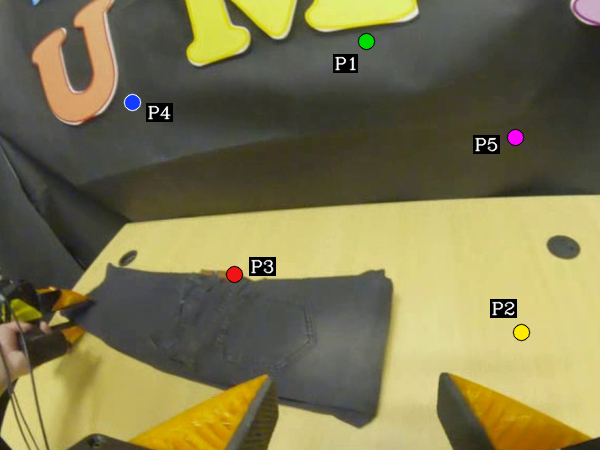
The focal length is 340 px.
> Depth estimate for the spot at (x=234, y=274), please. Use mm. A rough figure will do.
535 millimetres
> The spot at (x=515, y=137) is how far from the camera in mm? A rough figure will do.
415 millimetres
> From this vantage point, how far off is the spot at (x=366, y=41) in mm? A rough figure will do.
391 millimetres
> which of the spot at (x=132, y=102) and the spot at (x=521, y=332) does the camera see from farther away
the spot at (x=132, y=102)
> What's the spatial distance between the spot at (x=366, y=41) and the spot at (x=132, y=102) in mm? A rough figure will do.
437 millimetres
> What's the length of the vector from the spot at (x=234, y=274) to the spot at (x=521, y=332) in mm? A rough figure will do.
432 millimetres
